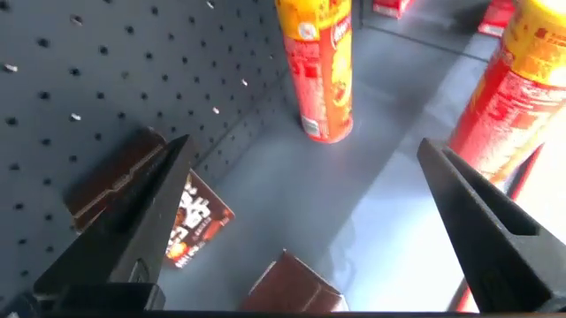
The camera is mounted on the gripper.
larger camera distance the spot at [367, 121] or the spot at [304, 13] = the spot at [367, 121]
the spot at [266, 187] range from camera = 369 mm
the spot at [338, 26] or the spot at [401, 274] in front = the spot at [338, 26]
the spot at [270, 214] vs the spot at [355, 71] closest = the spot at [270, 214]
